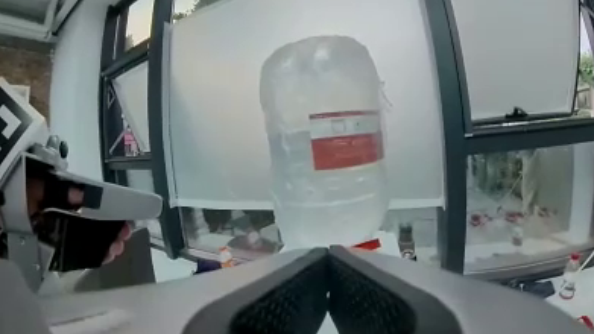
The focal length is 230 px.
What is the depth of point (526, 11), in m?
0.78
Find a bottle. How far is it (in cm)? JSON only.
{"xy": [319, 84], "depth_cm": 37.8}
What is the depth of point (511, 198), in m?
0.85
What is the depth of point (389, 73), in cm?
93.1
